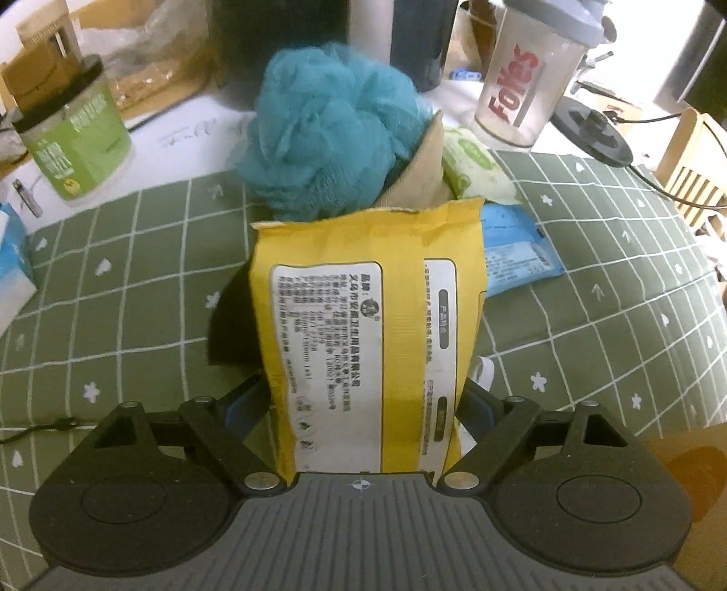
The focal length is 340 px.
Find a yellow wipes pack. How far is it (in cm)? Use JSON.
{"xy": [367, 302], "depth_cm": 10.1}
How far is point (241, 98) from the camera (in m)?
0.264
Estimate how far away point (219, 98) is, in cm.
29.0
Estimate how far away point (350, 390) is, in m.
0.104
